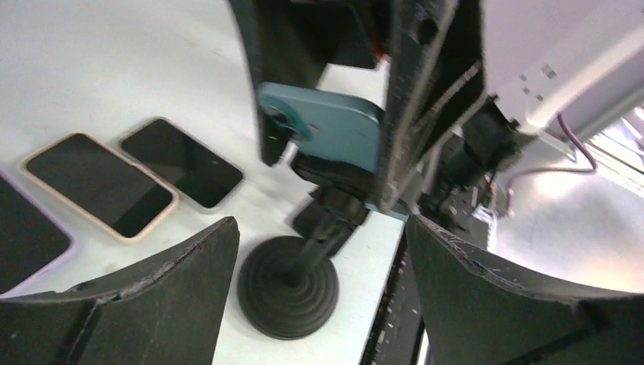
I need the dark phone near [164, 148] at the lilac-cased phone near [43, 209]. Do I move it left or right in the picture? Left.
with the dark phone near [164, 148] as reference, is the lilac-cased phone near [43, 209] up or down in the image Down.
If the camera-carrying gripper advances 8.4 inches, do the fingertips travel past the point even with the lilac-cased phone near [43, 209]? Yes.
